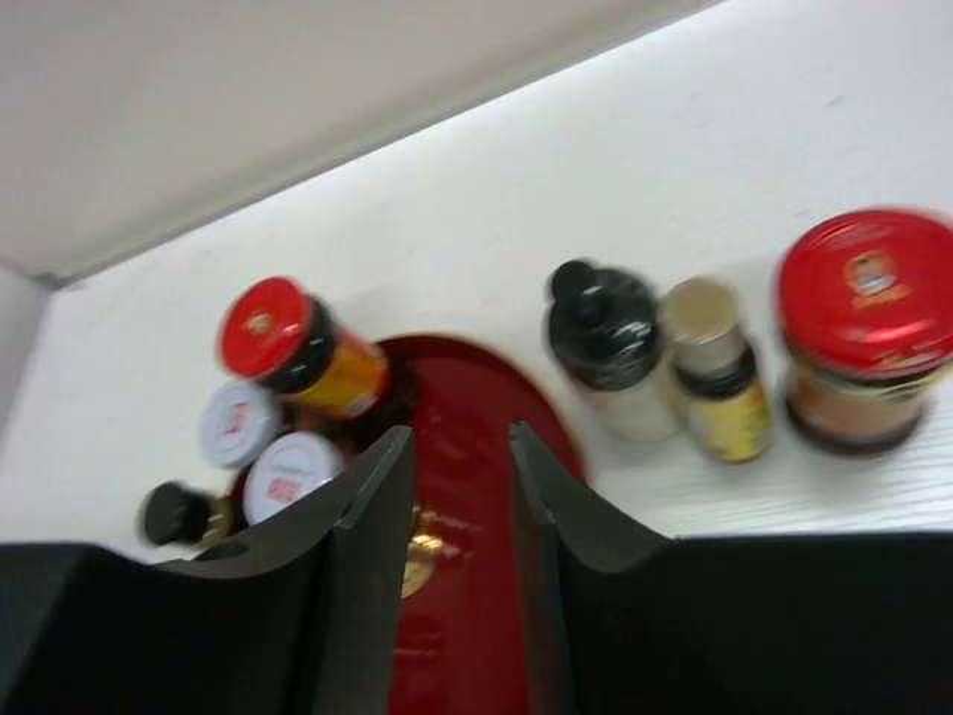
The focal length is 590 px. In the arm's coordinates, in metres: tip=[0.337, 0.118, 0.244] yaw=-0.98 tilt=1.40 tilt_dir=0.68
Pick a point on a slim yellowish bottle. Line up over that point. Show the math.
Slim yellowish bottle: at (712, 365)
Spot straight below the gripper: (655, 568)
Offset right in the picture ≈ 0.058 m
Offset up in the picture ≈ 0.051 m
Picture right, in the arm's axes = (cos(yaw), sin(yaw)) = (cos(-0.98), sin(-0.98)) = (0.557, -0.830)
Picture up, in the arm's axes = (-sin(yaw), cos(yaw)) = (0.830, 0.557)
Move = offset right * picture right + offset up * picture up = 0.058 * (0.557, -0.830) + 0.051 * (0.830, 0.557) = (0.075, -0.020) m
Goal = tip + move = (0.337, 0.118) + (0.075, -0.020) = (0.412, 0.098) m
Length of the move = sqrt(0.075^2 + (-0.020)^2) = 0.078 m
Lined up already (within 0.02 m)? 0.078 >= 0.02, so no
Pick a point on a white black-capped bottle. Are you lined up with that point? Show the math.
White black-capped bottle: at (603, 328)
Spot straight below the gripper: (655, 568)
Offset right in the picture ≈ 0.017 m, after correcting for the viewing angle (in raw pixels, the point is left of the landing spot)
Offset up in the picture ≈ 0.086 m
Picture right, in the arm's axes = (cos(yaw), sin(yaw)) = (cos(-0.98), sin(-0.98)) = (0.557, -0.830)
Picture up, in the arm's axes = (-sin(yaw), cos(yaw)) = (0.830, 0.557)
Move = offset right * picture right + offset up * picture up = 0.017 * (0.557, -0.830) + 0.086 * (0.830, 0.557) = (0.081, 0.034) m
Goal = tip + move = (0.337, 0.118) + (0.081, 0.034) = (0.418, 0.152) m
Length of the move = sqrt(0.081^2 + 0.034^2) = 0.088 m
Lined up (within 0.02 m)? 0.088 >= 0.02, so no
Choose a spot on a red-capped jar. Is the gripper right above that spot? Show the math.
Red-capped jar: at (864, 313)
Spot straight below the gripper: (655, 568)
Offset right in the picture ≈ 0.111 m
Offset up in the picture ≈ 0.054 m
Picture right, in the arm's axes = (cos(yaw), sin(yaw)) = (cos(-0.98), sin(-0.98)) = (0.557, -0.830)
Picture up, in the arm's axes = (-sin(yaw), cos(yaw)) = (0.830, 0.557)
Move = offset right * picture right + offset up * picture up = 0.111 * (0.557, -0.830) + 0.054 * (0.830, 0.557) = (0.107, -0.062) m
Goal = tip + move = (0.337, 0.118) + (0.107, -0.062) = (0.444, 0.056) m
Length of the move = sqrt(0.107^2 + (-0.062)^2) = 0.124 m
Lined up (within 0.02 m)? 0.124 >= 0.02, so no
